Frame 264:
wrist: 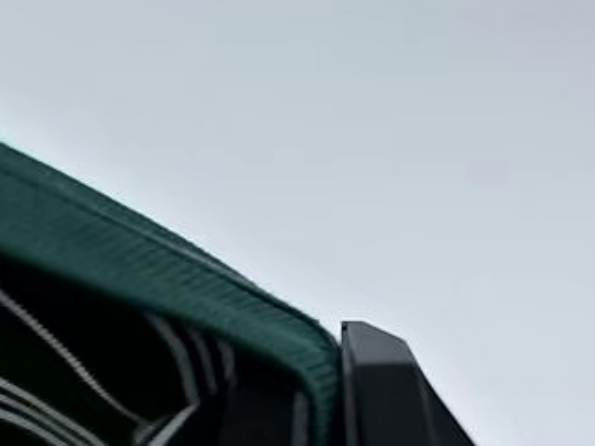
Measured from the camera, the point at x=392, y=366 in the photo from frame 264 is 0.072 m away.
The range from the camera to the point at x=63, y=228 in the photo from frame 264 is 0.075 m.
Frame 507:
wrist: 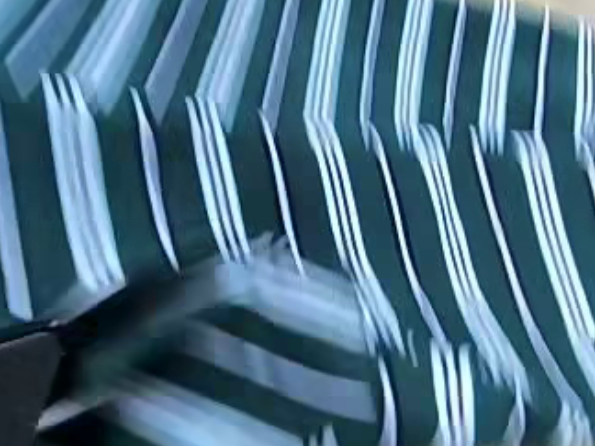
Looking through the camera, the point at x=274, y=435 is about 0.127 m away.
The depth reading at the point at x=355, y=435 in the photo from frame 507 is 0.131 m.
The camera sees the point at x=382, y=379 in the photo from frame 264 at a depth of 0.070 m.
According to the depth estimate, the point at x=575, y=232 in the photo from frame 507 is 0.200 m from the camera.
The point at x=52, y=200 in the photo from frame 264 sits 0.075 m from the camera.
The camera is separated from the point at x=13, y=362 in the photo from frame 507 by 0.084 m.
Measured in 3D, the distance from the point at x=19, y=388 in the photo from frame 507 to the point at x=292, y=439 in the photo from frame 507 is 0.065 m.
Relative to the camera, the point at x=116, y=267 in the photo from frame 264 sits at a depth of 0.074 m.
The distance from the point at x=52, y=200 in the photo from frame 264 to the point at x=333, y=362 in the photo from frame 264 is 0.042 m.
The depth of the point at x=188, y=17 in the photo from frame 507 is 0.226 m.
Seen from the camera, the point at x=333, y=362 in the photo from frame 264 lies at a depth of 0.072 m.
